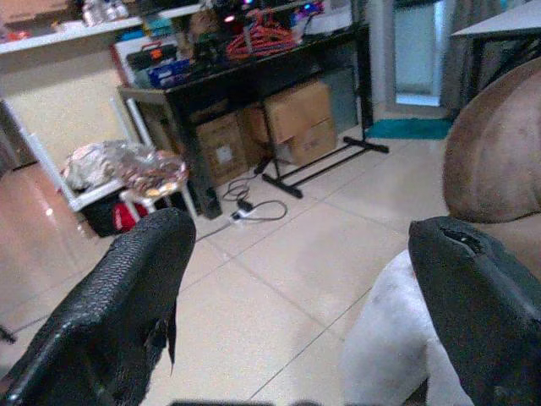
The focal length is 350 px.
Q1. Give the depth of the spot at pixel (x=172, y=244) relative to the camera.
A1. Somewhere near 8.1 centimetres.

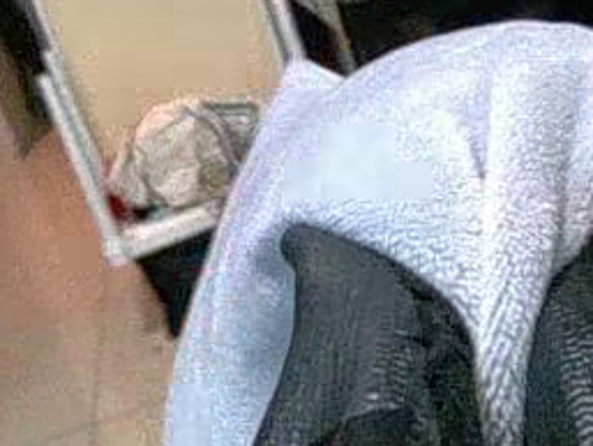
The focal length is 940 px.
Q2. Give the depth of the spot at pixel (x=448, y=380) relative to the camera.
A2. Somewhere near 6.5 centimetres.

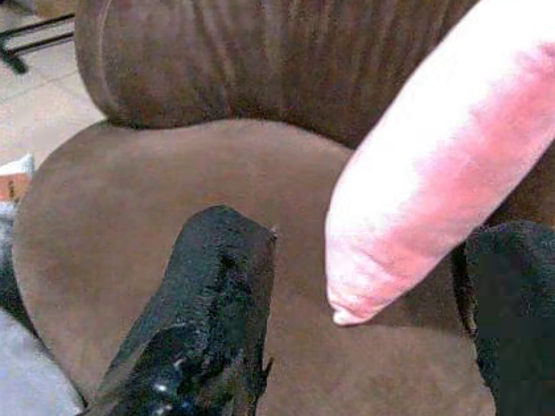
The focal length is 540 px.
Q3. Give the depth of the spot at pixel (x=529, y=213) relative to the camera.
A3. Somewhere near 50.6 centimetres.

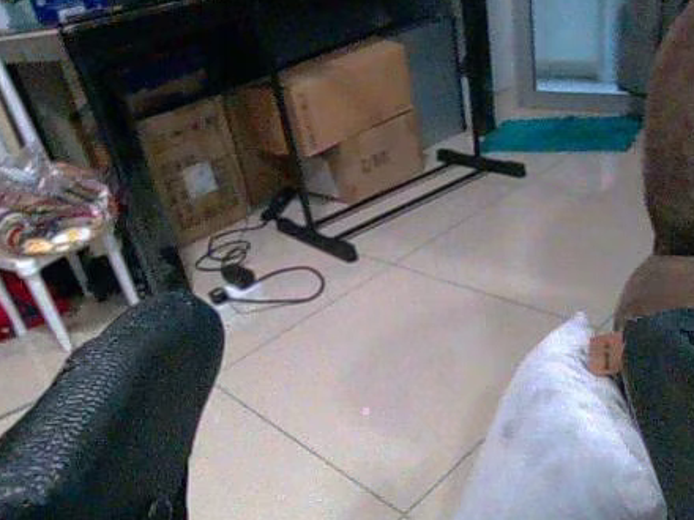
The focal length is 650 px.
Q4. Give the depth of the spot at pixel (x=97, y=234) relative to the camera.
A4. Somewhere near 145.7 centimetres.

